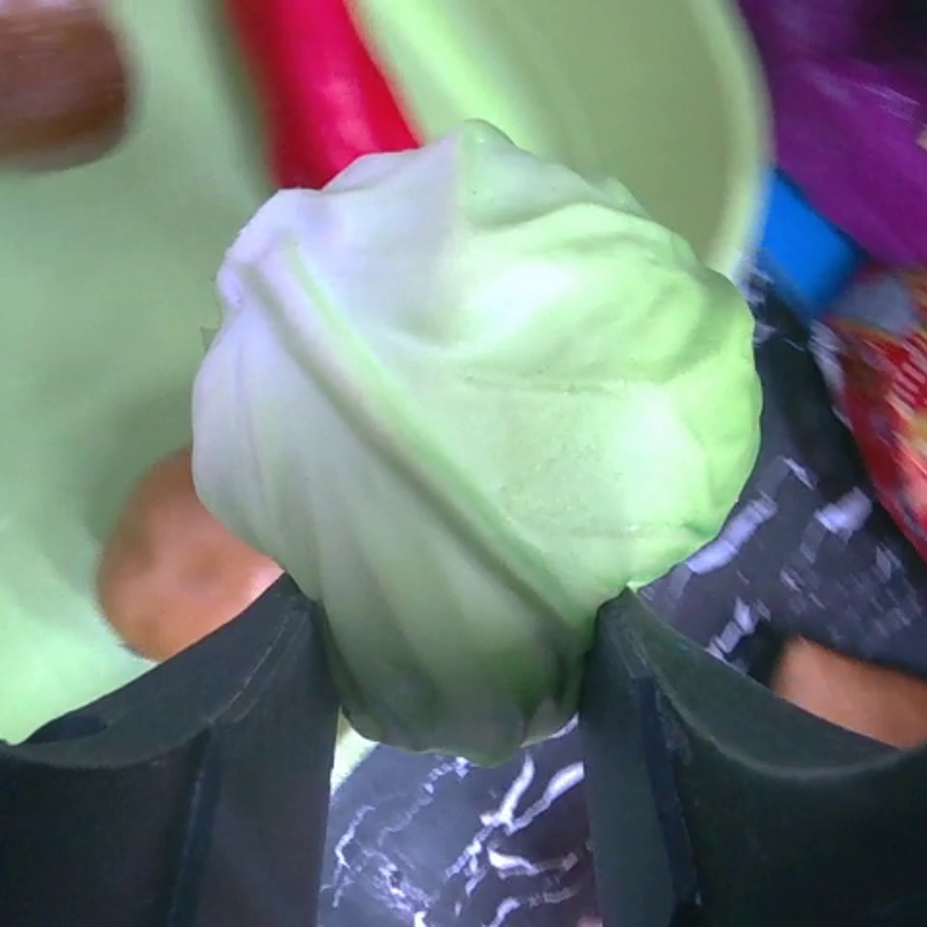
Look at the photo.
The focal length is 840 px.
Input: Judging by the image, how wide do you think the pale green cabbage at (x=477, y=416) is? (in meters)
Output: 0.070 m
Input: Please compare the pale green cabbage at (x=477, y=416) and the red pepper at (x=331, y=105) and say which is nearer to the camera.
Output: the pale green cabbage
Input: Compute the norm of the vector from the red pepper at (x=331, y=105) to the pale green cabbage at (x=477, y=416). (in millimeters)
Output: 159 mm
